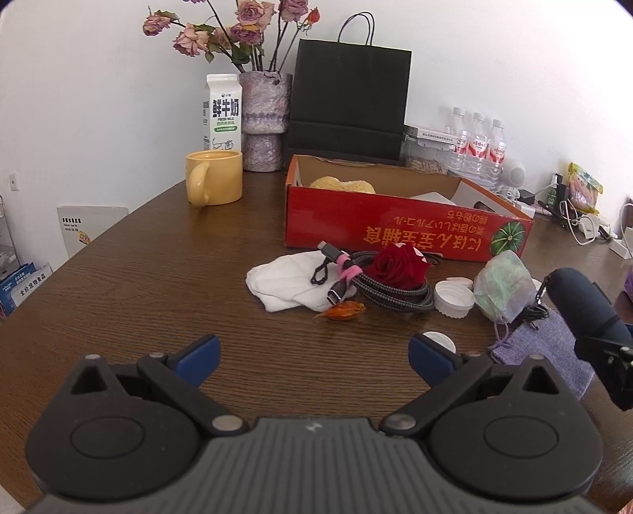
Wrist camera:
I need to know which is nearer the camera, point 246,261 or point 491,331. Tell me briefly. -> The closer one is point 491,331.
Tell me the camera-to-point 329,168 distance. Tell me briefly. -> 50.2 cm, roughly.
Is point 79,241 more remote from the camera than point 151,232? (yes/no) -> yes
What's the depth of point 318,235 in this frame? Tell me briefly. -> 32.2 cm, roughly.
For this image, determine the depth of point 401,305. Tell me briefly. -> I'd estimate 22.4 cm.
